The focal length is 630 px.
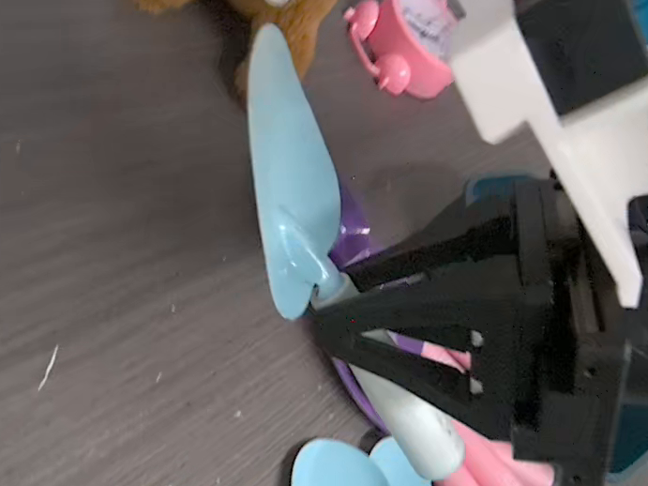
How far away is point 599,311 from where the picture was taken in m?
0.19

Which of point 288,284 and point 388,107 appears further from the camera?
point 388,107

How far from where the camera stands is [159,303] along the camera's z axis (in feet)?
1.19

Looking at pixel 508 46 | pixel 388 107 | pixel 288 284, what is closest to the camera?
pixel 508 46

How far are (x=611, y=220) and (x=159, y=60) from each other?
35.2 cm

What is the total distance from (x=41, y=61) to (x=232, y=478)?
0.27m

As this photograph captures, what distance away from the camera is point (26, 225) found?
0.33 metres

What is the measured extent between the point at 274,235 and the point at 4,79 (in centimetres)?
24.2

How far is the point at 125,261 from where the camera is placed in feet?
1.19

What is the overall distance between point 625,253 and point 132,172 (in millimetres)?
294

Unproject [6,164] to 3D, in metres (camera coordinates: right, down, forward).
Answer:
(-0.180, -0.041, 0.340)

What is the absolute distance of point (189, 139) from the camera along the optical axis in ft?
1.44

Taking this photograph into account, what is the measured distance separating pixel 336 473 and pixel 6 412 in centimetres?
19.8

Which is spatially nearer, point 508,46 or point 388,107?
point 508,46

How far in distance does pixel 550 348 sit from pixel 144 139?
0.974ft

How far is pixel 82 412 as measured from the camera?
30.4 cm

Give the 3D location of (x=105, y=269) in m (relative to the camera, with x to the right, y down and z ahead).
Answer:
(-0.127, 0.015, 0.350)

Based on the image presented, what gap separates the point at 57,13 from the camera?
0.41 m

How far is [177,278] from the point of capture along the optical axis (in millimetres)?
379

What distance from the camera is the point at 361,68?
623 millimetres

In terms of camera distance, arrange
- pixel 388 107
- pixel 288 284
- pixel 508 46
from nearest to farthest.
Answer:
1. pixel 508 46
2. pixel 288 284
3. pixel 388 107

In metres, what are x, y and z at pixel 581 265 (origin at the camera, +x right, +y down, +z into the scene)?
(0.080, 0.008, 0.210)
